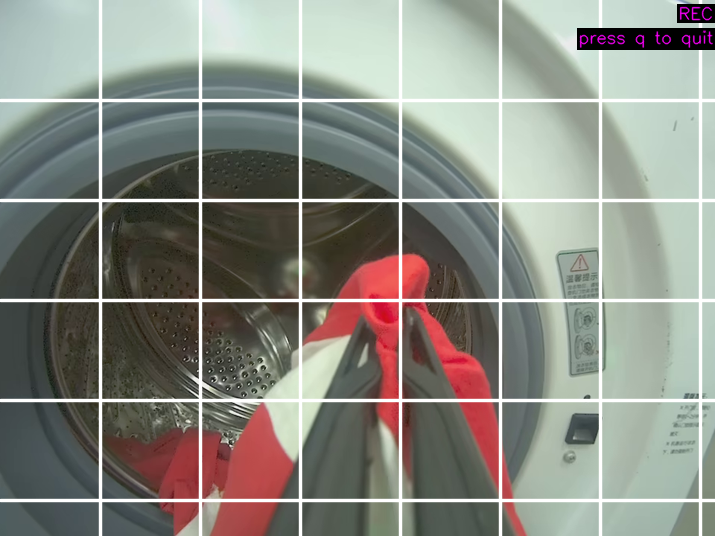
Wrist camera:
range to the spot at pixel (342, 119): 0.16 metres
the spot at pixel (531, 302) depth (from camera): 0.19 metres
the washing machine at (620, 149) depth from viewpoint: 0.16 metres
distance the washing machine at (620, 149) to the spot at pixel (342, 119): 0.13 metres
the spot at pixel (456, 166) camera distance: 0.17 metres
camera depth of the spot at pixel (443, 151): 0.17 metres
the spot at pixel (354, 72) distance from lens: 0.16 metres
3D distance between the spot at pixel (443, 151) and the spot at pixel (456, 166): 0.01 metres
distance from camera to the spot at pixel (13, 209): 0.16 metres
